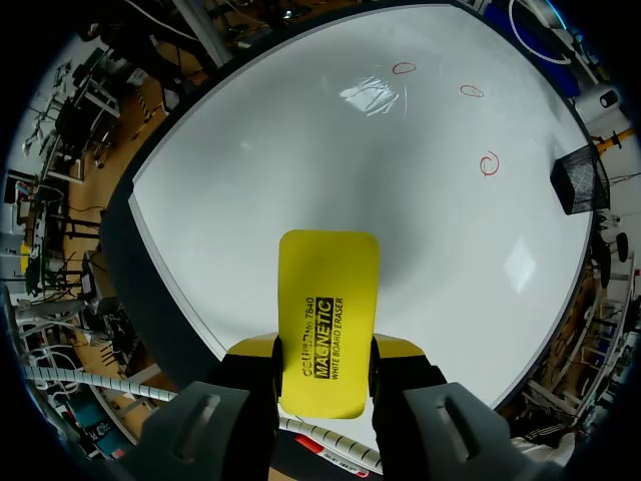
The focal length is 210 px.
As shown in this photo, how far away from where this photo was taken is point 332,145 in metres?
0.183

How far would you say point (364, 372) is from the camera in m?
0.087

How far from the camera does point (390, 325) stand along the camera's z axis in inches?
6.80

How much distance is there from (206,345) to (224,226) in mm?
129

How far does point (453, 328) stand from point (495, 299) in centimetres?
6.0

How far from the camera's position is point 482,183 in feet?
0.560

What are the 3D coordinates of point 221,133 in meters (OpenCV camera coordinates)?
(-0.116, -0.125, 0.192)

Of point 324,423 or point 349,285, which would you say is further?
point 324,423

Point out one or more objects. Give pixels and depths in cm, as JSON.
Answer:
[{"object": "eraser", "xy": [328, 300], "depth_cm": 9.0}]

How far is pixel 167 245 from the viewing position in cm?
19.1

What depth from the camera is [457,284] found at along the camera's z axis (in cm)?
16.9

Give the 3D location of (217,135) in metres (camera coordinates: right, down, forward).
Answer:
(-0.121, -0.123, 0.193)

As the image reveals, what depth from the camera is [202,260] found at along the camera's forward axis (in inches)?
7.37

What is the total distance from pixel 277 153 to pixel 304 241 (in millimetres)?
131

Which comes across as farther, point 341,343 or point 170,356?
point 170,356

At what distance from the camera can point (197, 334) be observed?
185mm

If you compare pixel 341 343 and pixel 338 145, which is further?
pixel 338 145

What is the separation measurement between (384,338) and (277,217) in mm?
135
